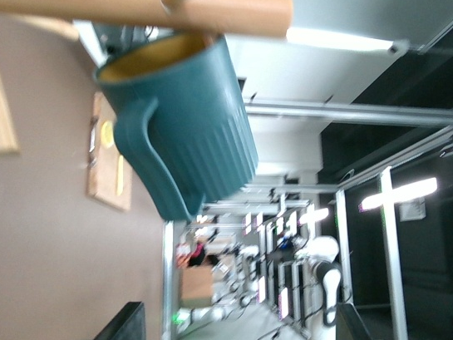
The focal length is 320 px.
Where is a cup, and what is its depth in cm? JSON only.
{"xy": [183, 134], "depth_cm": 17.1}
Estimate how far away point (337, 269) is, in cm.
122.0
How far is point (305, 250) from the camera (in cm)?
127.7
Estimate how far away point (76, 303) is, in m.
0.624
